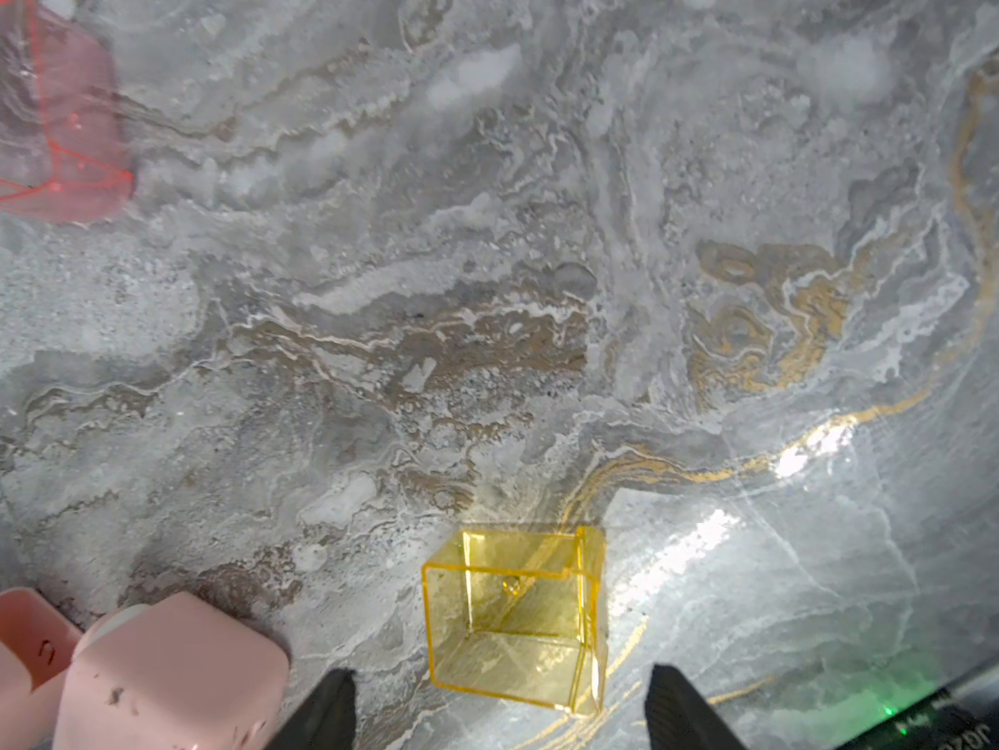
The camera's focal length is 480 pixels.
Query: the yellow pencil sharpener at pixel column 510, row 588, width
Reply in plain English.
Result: The breadth of the yellow pencil sharpener at pixel column 510, row 588 is about 7.1 centimetres.
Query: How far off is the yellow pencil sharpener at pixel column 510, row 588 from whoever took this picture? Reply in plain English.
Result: The estimated depth of the yellow pencil sharpener at pixel column 510, row 588 from the camera is 19.0 centimetres.
